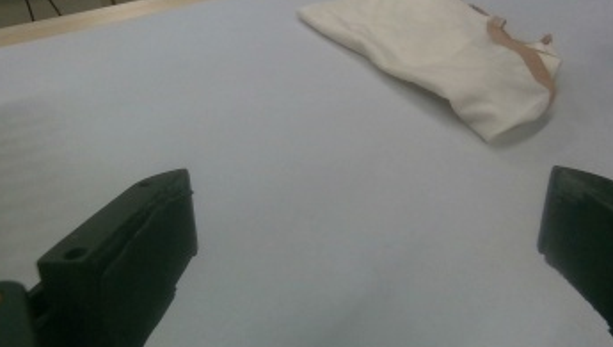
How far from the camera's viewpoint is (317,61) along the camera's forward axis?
0.304 metres

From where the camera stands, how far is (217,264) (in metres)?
0.175

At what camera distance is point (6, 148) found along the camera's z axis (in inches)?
9.06

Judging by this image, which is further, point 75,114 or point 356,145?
point 75,114

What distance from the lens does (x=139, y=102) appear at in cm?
26.4

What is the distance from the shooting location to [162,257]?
0.080 metres

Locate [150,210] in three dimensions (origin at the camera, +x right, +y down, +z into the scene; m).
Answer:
(-0.030, 0.007, 0.076)

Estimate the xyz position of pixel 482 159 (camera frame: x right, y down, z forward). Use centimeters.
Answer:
(10.5, -0.8, 22.3)

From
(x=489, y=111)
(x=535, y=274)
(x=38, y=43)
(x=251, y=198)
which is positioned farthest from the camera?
(x=38, y=43)

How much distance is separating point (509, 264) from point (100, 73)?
0.296 metres

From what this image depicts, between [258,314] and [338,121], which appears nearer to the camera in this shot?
[258,314]

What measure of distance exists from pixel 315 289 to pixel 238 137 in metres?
0.110

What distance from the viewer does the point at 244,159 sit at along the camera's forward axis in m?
0.224

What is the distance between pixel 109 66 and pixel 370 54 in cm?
20.1

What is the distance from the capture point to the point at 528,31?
1.130 feet

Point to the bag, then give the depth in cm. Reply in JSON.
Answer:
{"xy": [436, 45], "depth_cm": 31.4}

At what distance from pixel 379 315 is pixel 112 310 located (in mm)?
117

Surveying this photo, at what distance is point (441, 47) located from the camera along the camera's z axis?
0.312m
